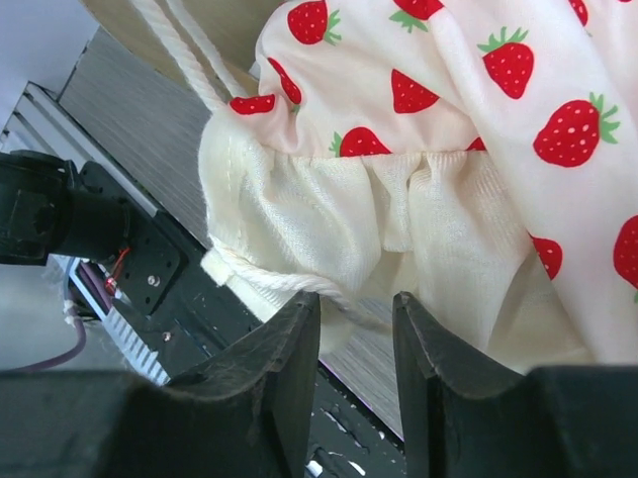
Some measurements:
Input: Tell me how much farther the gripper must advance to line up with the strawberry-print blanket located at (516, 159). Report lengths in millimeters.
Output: ~10 mm
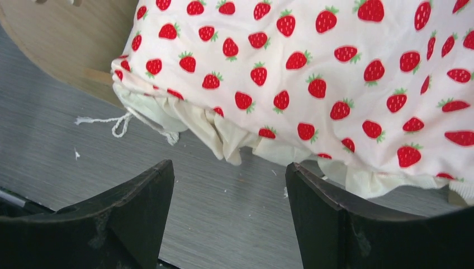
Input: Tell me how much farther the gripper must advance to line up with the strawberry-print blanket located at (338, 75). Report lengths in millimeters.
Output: ~81 mm
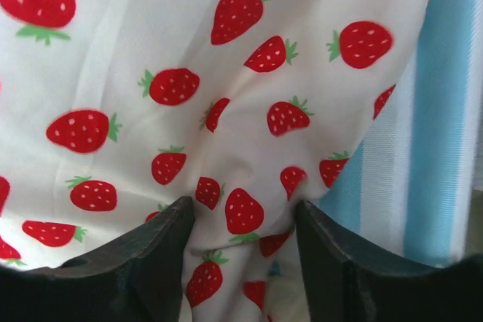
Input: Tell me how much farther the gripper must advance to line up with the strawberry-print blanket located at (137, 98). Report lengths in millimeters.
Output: ~18 mm
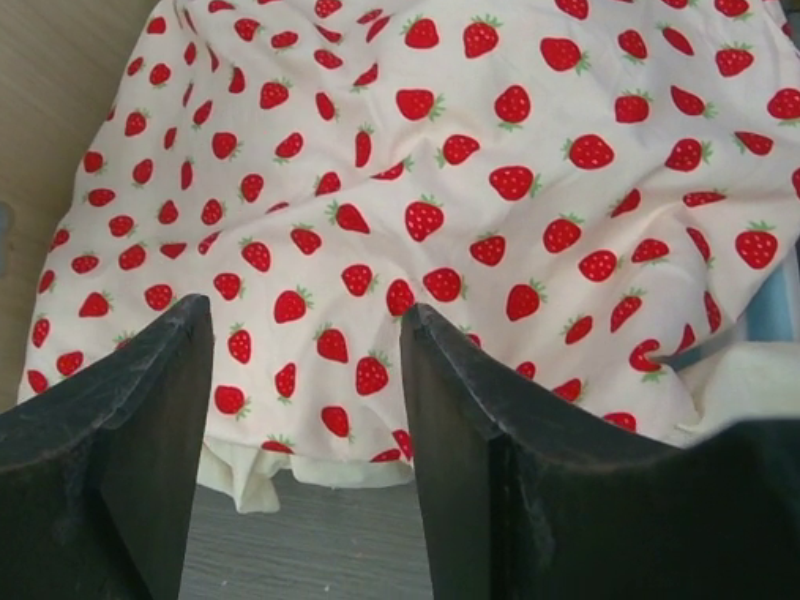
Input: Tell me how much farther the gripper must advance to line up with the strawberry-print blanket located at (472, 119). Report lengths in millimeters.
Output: ~143 mm
